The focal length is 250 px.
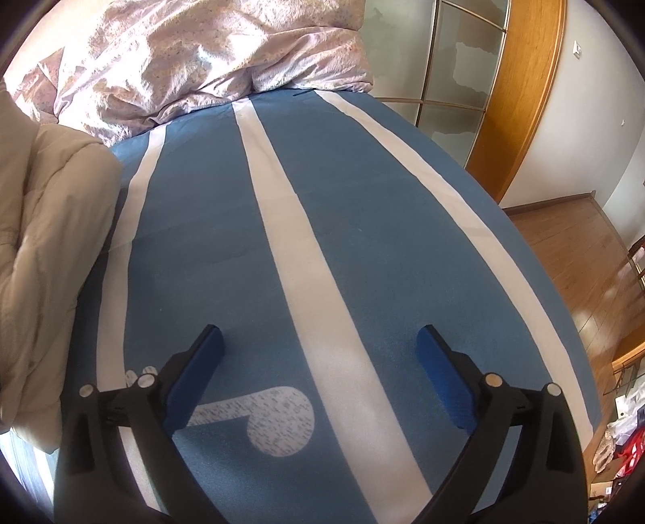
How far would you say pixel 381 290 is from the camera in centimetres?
13.0

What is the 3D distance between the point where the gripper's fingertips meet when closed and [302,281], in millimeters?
29

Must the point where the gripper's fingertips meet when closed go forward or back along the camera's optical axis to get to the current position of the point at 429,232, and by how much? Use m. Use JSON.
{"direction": "forward", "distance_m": 0.025}

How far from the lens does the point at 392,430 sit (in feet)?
0.293

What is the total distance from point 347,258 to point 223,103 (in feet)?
1.158

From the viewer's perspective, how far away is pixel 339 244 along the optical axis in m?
0.148

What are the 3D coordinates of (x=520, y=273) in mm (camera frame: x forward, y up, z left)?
(135, -8, -142)

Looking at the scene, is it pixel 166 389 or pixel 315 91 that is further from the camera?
pixel 315 91

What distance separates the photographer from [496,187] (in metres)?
1.038

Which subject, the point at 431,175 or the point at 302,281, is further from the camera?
the point at 431,175

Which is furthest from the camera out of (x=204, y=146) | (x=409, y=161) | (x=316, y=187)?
(x=204, y=146)

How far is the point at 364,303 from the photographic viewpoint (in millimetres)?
125

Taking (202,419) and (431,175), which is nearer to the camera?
(202,419)

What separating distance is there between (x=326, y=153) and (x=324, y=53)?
239 mm

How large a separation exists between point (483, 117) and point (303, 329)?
1427 mm

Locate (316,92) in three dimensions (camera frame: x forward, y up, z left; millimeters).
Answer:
(324, 270, 8)

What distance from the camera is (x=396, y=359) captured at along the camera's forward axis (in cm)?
10.8

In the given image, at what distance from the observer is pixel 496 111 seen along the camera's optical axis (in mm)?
829

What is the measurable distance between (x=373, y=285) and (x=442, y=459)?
0.100 metres

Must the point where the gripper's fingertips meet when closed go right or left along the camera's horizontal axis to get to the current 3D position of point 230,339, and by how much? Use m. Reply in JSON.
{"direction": "left", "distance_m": 0.046}

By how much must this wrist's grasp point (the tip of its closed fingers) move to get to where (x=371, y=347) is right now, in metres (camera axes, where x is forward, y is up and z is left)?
(-0.017, -0.004, -0.023)

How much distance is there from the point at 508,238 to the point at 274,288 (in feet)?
0.580

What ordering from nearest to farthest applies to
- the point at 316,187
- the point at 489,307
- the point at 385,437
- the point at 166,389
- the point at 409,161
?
the point at 166,389, the point at 385,437, the point at 489,307, the point at 316,187, the point at 409,161

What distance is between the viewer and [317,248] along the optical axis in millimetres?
146

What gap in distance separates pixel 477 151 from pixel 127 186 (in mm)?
1476

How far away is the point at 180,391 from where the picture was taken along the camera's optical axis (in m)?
0.067

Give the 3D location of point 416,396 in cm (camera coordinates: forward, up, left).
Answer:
(9.8, -6.2, -4.4)
